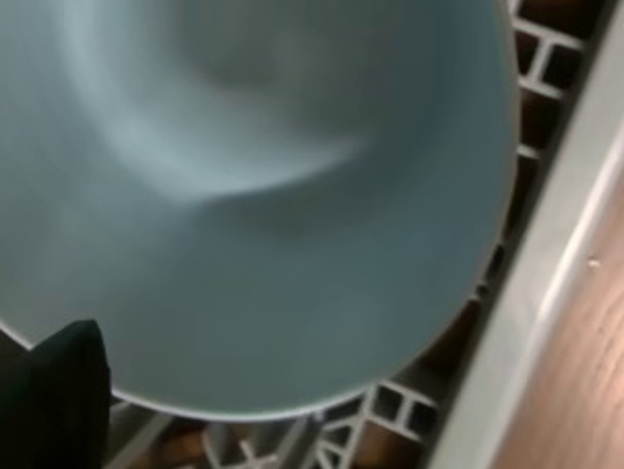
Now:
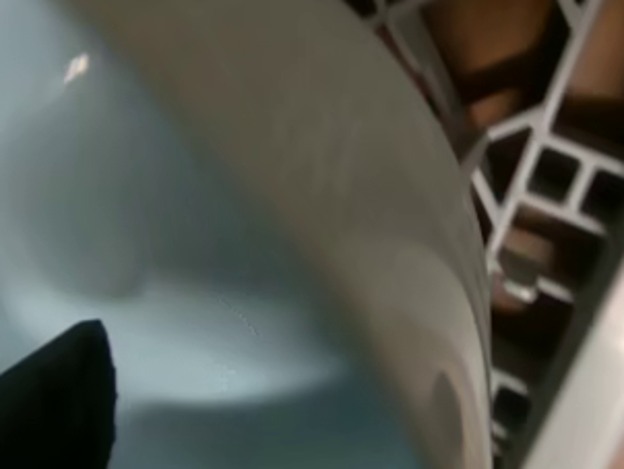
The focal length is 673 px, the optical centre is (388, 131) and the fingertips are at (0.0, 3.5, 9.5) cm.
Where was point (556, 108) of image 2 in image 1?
out of view
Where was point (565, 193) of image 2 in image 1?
[528, 66]
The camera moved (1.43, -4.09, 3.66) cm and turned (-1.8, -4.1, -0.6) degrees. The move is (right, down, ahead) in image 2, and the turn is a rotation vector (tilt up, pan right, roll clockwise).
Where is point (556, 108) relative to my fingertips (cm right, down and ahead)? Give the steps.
In image 1: out of view, so can't triangulate
Estimated depth ≈ 16.1 cm
Right of the camera = (x - centre x) · depth / focal length = (556 - 388) · 16.1 / 673 = 4.0 cm
Down from the camera = (y - centre y) · depth / focal length = (108 - 131) · 16.1 / 673 = -0.6 cm
From the fingertips = (right, down, depth) - fingertips = (4.0, -0.6, 16.1) - (0.0, 3.5, 9.5) = (4.0, -4.1, 6.6) cm
If I closed now, would that point be between the fingertips? no
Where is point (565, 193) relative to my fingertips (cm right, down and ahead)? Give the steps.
In image 1: (528, 66)
Lens distortion: small
Without the rotation = (528, 66) rotated by (1.8, 4.1, 0.6) degrees = (580, 45)
Shift in y = 45 - 193 = -148 px
Pixels from centre = 45 - 131 = -86 px
Depth = (focal length · move down - pixels from centre · move ahead) / shift = (673 · (-4.09) - (-86) · 3.66) / (-148) = (-2752.57 - (-314.76)) / (-148) = -2437.81 / (-148) = 16.5 cm
Right of the camera = (x - centre x) · depth / focal length = (565 - 388) · 16.5 / 673 = 4.3 cm
Down from the camera = (y - centre y) · depth / focal length = (193 - 131) · 16.5 / 673 = 1.5 cm
From the fingertips = (right, down, depth) - fingertips = (4.3, 1.5, 16.5) - (0.0, 3.5, 9.5) = (4.3, -2.0, 7.0) cm
If I closed now, would that point be between the fingertips? no
